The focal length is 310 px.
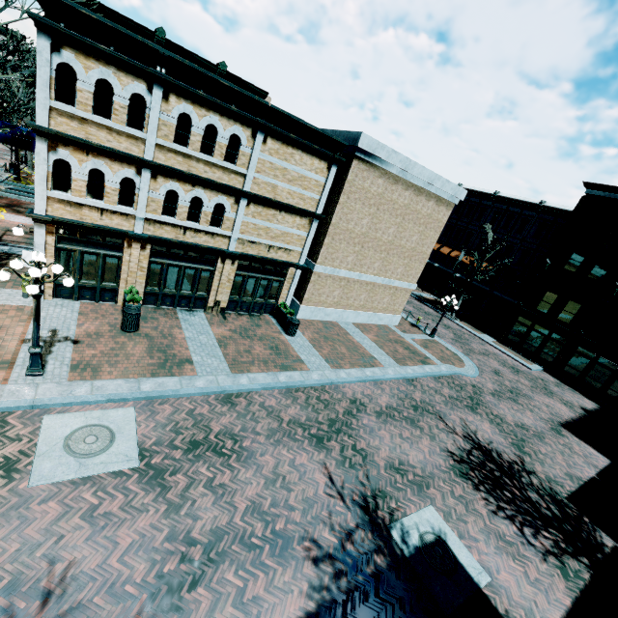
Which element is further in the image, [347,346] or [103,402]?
[347,346]

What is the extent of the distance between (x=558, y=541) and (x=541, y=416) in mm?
9975

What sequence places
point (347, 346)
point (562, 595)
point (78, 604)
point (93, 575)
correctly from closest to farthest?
point (78, 604) → point (93, 575) → point (562, 595) → point (347, 346)

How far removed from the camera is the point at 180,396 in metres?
10.1

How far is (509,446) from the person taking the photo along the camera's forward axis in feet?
46.4

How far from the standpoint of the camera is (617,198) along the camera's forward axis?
78.6ft

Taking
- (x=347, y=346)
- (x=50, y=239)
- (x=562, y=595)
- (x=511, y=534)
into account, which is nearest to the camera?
(x=562, y=595)

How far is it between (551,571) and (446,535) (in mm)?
3295

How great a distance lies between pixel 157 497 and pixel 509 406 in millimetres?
18763

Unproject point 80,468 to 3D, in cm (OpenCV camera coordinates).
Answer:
(-527, 369, 714)

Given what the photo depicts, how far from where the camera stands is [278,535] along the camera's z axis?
24.0 ft

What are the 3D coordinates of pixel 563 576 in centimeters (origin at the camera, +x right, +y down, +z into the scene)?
(732, 771, 889)

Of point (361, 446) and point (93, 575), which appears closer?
point (93, 575)

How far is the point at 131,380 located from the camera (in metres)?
9.88

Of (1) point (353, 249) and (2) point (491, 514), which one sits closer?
(2) point (491, 514)

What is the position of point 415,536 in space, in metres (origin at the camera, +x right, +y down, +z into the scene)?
(2.92, 6.23, 8.46)

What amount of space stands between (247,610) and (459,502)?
7.41 metres

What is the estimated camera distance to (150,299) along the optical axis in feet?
46.9

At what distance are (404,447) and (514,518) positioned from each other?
393cm

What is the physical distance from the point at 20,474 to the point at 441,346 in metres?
23.3

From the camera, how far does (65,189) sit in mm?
11000

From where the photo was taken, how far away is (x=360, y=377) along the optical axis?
1497 cm

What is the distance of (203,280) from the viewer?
1519 cm
